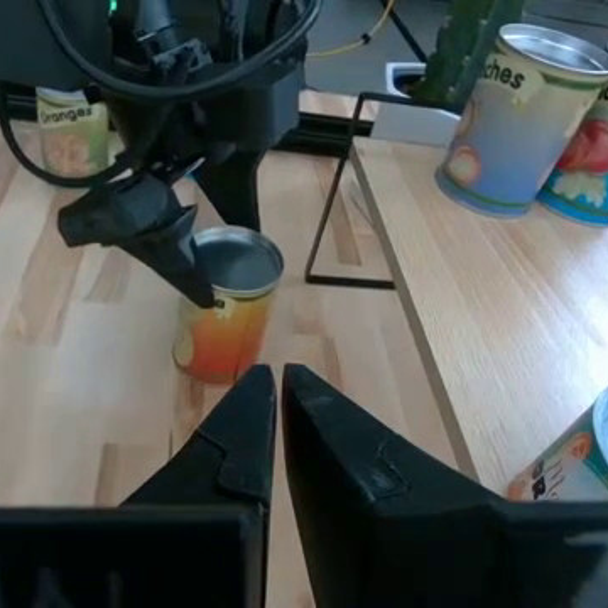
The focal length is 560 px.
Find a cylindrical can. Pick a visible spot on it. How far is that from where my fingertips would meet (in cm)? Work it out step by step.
Where the fingertips would meet: pixel (289, 398), depth ≈ 10.9 cm
Cylindrical can: pixel (548, 70), depth ≈ 30.0 cm
Forward = object depth − fingertip depth = 30.0 − 10.9 = 19.1 cm
Right of the fingertips ≈ 16.1 cm
Down from the fingertips ≈ -14.6 cm
Distance = √(forward² + right² + down²) = √(19.1² + 16.1² + (-14.6)²) = 28.9 cm
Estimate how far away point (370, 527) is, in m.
0.059
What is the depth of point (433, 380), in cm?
26.0
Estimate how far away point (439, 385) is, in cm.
25.4
